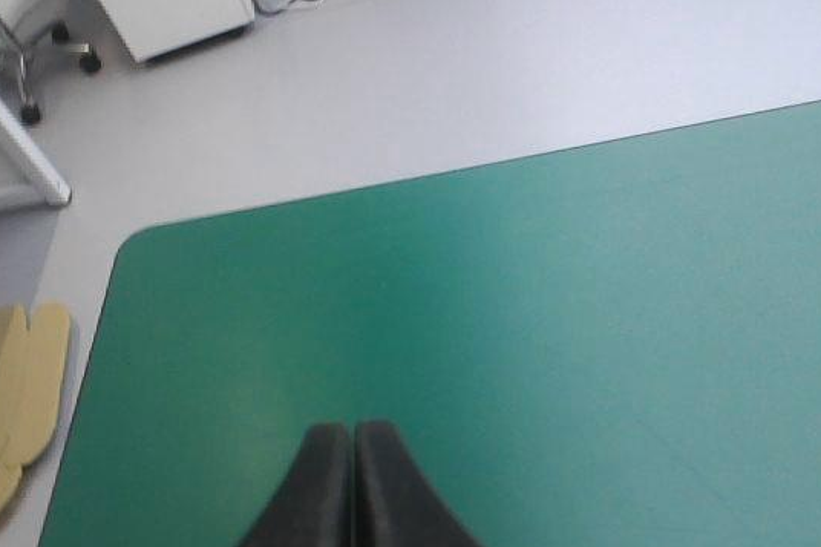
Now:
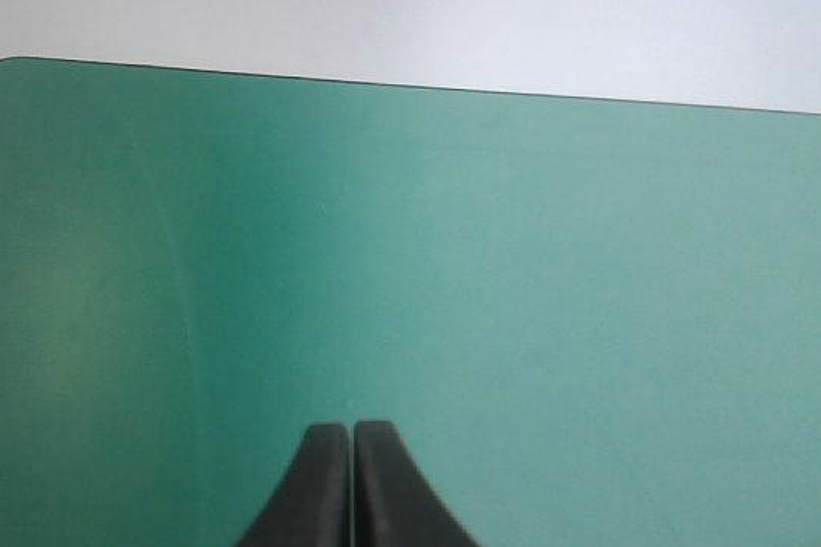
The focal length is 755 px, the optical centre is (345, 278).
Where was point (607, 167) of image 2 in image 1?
[619, 192]
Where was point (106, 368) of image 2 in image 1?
[231, 432]
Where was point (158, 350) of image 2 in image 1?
[266, 412]
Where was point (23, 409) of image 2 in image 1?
[177, 472]
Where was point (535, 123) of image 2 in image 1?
[550, 171]
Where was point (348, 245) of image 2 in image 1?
[402, 304]
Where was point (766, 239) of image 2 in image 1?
[777, 220]
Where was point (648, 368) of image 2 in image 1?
[675, 353]
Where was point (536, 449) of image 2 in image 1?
[580, 439]
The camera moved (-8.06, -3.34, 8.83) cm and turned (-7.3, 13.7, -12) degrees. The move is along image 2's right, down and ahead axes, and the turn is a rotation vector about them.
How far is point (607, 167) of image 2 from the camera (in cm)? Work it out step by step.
Same point in image 1: (619, 192)
Lens distortion: small
Without the rotation = (619, 192) rotated by (7.3, -13.7, 12) degrees = (453, 139)
Disparity in x = 453 - 607 = -154 px
Pixels from centre = 453 - 345 = 108 px
Depth = (focal length * move right - pixels from centre * move ahead) / disparity = (755 * (-8.06) - 108 * 8.83) / (-154) = (-6085.3 - 953.64) / (-154) = -7038.94 / (-154) = 45.7 cm
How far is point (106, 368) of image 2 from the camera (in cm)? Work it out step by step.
Same point in image 1: (231, 432)
Lens distortion: small
Without the rotation = (231, 432) rotated by (7.3, -13.7, 12) degrees = (18, 294)
Disparity in x = 18 - 106 = -88 px
Pixels from centre = 18 - 345 = -327 px
Depth = (focal length * move right - pixels from centre * move ahead) / disparity = (755 * (-8.06) - (-327) * 8.83) / (-88) = (-6085.3 - (-2887.41)) / (-88) = -3197.89 / (-88) = 36.3 cm
